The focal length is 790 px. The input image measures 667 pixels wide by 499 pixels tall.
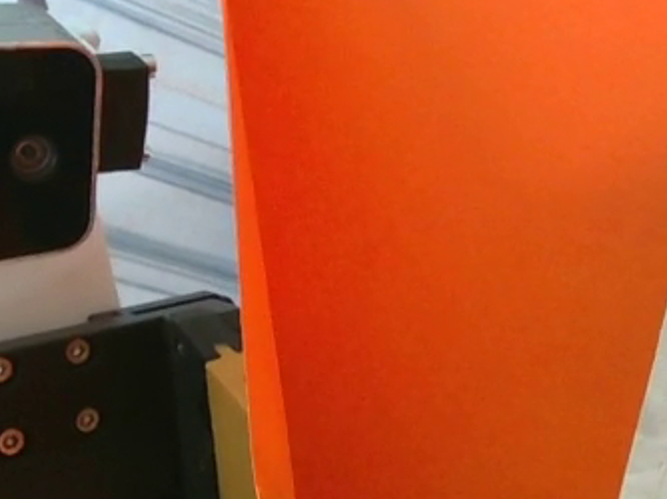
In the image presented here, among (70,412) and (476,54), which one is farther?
(70,412)

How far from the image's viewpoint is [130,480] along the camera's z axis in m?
0.163

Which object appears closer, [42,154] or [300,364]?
[300,364]

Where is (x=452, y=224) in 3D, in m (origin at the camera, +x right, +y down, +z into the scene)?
(0.017, -0.003, 0.112)

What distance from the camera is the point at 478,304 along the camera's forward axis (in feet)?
0.373

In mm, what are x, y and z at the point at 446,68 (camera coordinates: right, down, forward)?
(15, -24, 108)

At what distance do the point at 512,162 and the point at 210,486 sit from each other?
0.092 m

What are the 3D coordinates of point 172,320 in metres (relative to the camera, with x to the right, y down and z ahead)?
(-0.034, 0.015, 0.163)

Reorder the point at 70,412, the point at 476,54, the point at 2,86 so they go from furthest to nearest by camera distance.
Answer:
the point at 70,412 > the point at 2,86 > the point at 476,54

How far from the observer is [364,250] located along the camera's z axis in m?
0.111

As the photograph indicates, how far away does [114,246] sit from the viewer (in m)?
0.650

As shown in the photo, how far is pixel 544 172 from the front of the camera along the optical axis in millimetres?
112

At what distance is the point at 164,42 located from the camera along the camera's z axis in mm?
623

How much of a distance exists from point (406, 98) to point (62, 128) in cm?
6.8

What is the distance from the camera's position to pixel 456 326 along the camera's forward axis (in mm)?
113

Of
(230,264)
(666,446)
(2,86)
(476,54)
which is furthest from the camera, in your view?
(230,264)

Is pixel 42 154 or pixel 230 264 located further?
pixel 230 264

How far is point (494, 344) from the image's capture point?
115 mm

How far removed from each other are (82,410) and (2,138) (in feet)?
0.180

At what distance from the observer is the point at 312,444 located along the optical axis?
114mm

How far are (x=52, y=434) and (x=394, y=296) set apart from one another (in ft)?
0.263

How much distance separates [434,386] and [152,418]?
0.075 meters

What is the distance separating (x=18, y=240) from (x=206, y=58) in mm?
513
